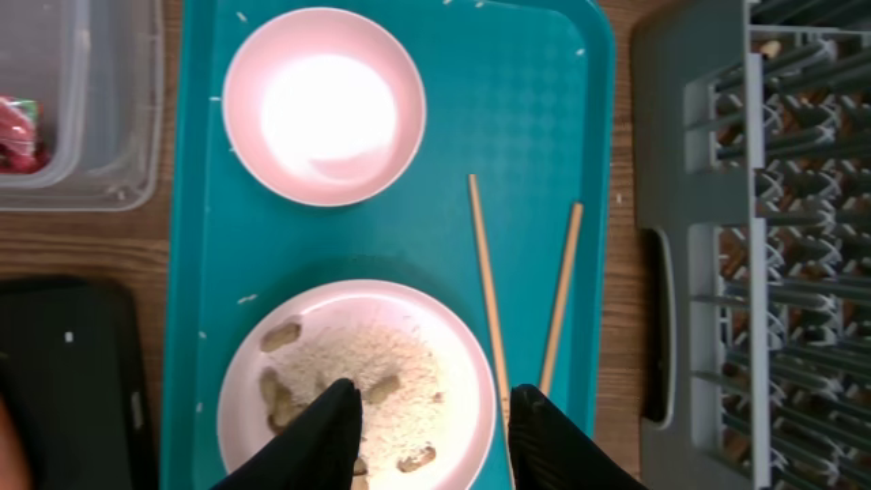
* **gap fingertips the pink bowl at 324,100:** 25.6 cm
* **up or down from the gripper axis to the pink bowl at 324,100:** up
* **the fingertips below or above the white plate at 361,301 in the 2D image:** below
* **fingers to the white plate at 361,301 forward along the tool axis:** 19.3 cm
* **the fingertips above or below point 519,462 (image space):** above
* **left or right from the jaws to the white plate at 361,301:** left
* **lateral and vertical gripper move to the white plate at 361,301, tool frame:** left: 5.3 cm; down: 10.1 cm
